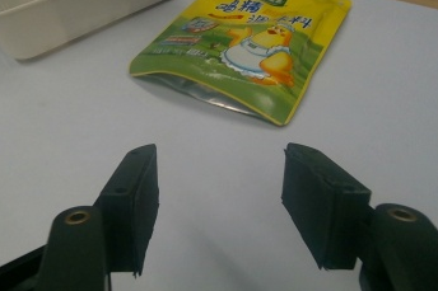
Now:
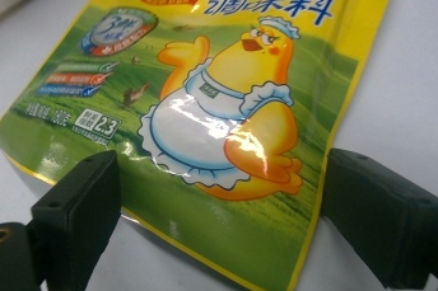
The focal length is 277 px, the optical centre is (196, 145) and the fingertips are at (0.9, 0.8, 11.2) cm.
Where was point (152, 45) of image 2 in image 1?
[222, 29]
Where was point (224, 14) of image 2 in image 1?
[258, 22]
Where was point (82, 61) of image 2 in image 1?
[183, 34]
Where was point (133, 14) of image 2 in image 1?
[208, 19]
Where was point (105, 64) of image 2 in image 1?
[197, 35]
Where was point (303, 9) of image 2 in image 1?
[297, 21]
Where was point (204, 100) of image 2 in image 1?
[250, 49]
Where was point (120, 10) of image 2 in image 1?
[200, 18]
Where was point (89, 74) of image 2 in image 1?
[189, 38]
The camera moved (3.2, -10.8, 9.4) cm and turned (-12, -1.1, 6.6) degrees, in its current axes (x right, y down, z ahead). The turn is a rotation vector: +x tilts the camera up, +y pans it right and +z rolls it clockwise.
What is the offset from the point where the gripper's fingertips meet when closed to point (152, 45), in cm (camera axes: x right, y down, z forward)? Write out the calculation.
In image 1: (222, 29)
Lens distortion: small
Corrected for the turn = (222, 29) rotated by (12, 1.1, -6.6) degrees = (212, -50)
Shift in y = -50 - 45 = -95 px
Pixels from centre = -50 - 145 = -195 px
Depth = (focal length * move down - pixels from centre * move ahead) / shift = (277 * (-10.8) - (-195) * 9.4) / (-95) = (-2991.6 - (-1833)) / (-95) = -1158.6 / (-95) = 12.2 cm
Right of the camera = (x - centre x) * depth / focal length = (152 - 196) * 12.2 / 277 = -1.9 cm
Down from the camera = (y - centre y) * depth / focal length = (45 - 145) * 12.2 / 277 = -4.4 cm
Offset = (right, down, depth) - fingertips = (-1.9, -4.4, 12.2) - (0.9, 0.8, 11.2) = (-2.8, -5.2, 1.0) cm
Between the fingers? no
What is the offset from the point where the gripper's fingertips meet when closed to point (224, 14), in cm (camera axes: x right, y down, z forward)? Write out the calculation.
In image 1: (258, 22)
Lens distortion: small
Corrected for the turn = (258, 22) rotated by (12, 1.1, -6.6) degrees = (252, -64)
Shift in y = -64 - 14 = -78 px
Pixels from centre = -64 - 145 = -209 px
Depth = (focal length * move down - pixels from centre * move ahead) / shift = (277 * (-10.8) - (-209) * 9.4) / (-78) = (-2991.6 - (-1964.6)) / (-78) = -1027 / (-78) = 13.2 cm
Right of the camera = (x - centre x) * depth / focal length = (224 - 196) * 13.2 / 277 = 1.3 cm
Down from the camera = (y - centre y) * depth / focal length = (14 - 145) * 13.2 / 277 = -6.2 cm
Offset = (right, down, depth) - fingertips = (1.3, -6.2, 13.2) - (0.9, 0.8, 11.2) = (0.4, -7.0, 2.0) cm
Between the fingers? no
